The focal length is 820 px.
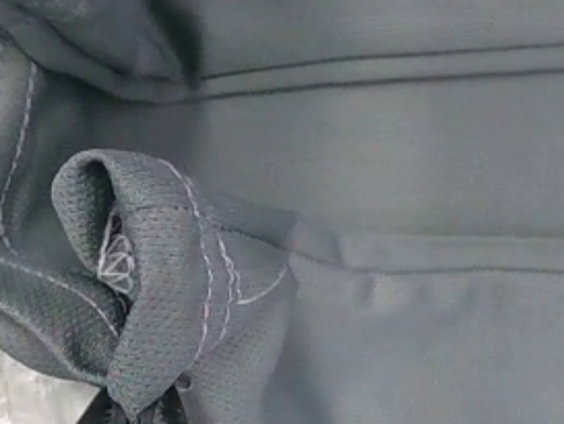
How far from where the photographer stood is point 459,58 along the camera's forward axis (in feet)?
0.741

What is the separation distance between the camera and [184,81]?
8.41 inches

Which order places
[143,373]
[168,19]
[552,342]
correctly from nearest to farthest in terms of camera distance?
1. [143,373]
2. [168,19]
3. [552,342]

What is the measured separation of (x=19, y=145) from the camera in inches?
5.89

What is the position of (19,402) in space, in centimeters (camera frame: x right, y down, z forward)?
(-7.2, 5.2, 21.4)

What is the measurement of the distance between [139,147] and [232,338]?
8.4 cm

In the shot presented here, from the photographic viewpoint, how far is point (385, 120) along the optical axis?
0.735 feet

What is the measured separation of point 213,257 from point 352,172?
101 millimetres

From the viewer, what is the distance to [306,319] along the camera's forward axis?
0.731 feet

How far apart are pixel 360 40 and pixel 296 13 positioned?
1.8 cm

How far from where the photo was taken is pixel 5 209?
0.478 ft

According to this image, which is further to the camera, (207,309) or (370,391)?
(370,391)

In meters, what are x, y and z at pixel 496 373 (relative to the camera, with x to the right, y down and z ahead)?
(0.059, 0.045, 0.232)

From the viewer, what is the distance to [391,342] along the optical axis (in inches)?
8.96

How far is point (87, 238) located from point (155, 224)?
12 mm

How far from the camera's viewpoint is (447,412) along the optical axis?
0.758 ft

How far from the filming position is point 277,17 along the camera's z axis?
8.61 inches

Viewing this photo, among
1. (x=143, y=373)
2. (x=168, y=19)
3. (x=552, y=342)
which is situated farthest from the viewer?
(x=552, y=342)

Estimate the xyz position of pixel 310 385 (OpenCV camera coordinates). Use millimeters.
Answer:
(8, 48, 223)

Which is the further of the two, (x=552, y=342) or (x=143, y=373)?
(x=552, y=342)

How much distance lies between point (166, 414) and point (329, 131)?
0.385 ft

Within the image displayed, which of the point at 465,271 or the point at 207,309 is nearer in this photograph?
the point at 207,309
